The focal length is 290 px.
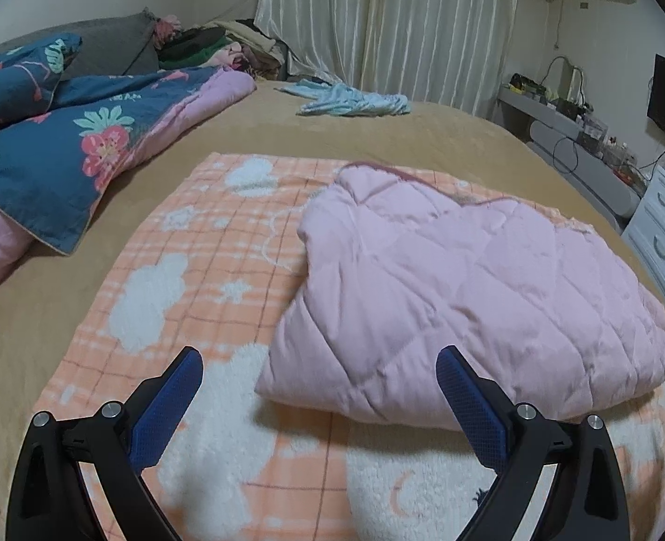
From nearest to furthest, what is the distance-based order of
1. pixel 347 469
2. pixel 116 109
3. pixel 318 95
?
1. pixel 347 469
2. pixel 116 109
3. pixel 318 95

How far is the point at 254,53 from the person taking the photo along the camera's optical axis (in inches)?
60.15

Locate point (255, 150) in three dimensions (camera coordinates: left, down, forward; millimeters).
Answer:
(170, -269, 590)

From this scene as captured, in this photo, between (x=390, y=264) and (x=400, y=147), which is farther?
(x=400, y=147)

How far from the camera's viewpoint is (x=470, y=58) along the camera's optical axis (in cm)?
184.6

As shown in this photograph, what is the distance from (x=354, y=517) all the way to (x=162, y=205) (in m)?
0.496

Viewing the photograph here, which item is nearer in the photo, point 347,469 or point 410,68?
point 347,469

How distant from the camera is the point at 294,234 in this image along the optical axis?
0.389 m

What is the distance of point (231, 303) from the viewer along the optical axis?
292mm

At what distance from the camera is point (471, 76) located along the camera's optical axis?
6.460ft

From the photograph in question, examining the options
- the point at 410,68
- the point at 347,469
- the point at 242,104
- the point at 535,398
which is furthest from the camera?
the point at 410,68

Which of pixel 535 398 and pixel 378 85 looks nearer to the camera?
pixel 535 398

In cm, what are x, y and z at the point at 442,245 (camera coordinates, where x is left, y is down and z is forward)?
(-9.4, -2.1, 23.2)

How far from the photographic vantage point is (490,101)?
2.108 m

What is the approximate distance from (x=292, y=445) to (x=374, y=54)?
8.791ft

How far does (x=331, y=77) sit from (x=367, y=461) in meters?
2.541

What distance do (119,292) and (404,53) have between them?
8.725ft

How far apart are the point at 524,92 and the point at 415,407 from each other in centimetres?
300.4

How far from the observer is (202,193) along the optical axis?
43.8 cm

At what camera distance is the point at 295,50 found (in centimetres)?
192.1

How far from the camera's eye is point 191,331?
258 millimetres

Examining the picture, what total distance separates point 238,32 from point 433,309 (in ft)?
7.237

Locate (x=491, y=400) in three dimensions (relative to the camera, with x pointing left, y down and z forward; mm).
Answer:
(-49, 39, 72)
